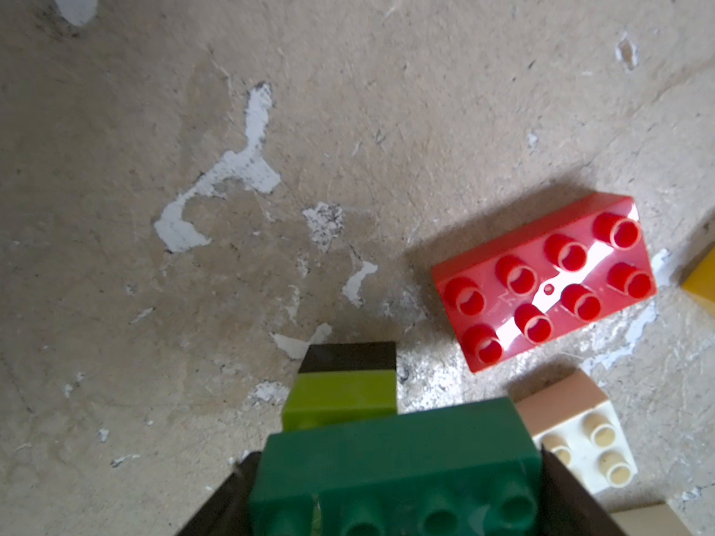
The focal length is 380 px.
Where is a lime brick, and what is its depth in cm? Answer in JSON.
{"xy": [338, 400], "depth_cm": 10.5}
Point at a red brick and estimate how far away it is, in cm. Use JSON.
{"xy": [541, 281], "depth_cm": 11.5}
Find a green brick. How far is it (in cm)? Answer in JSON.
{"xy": [396, 455], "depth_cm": 8.2}
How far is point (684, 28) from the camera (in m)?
0.119
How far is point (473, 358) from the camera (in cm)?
12.1
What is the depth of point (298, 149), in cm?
12.3
